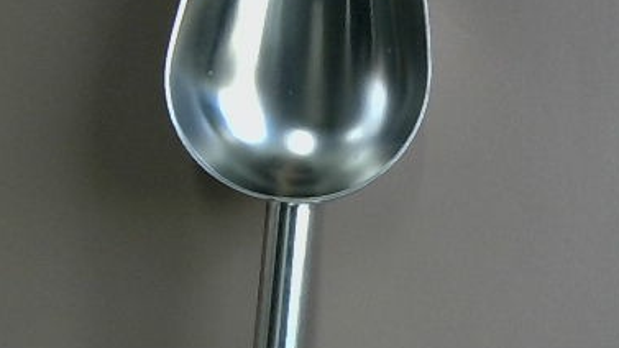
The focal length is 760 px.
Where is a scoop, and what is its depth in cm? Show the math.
Location: (299, 51)
Edge pixels: (187, 150), (404, 150)
Apparent size = 404 − 187 = 217 px
True size ≈ 8.0 cm
Depth = focal length × true size ÷ apparent size = 760 × 8.0 ÷ 217 = 28.0 cm
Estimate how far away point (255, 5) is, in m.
0.292
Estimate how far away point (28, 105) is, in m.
0.318
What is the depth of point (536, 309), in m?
0.329
